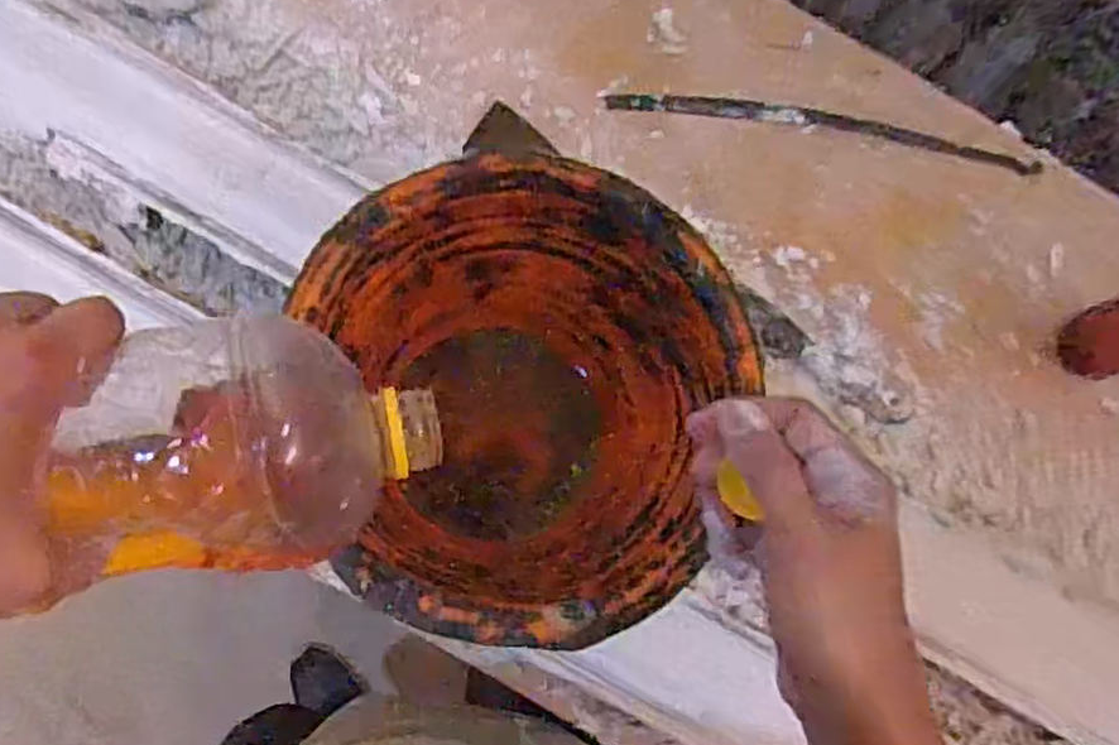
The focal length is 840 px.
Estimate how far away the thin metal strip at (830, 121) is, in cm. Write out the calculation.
Edges: (613, 94), (1043, 163)
True size ≈ 35.7 cm
Size in the image = √((1043 − 613)² + (163 − 94)²) = 436 px
Distance from the camera = focal length × true size / size in the image = 840 × 35.7 / 436 = 68.8 cm
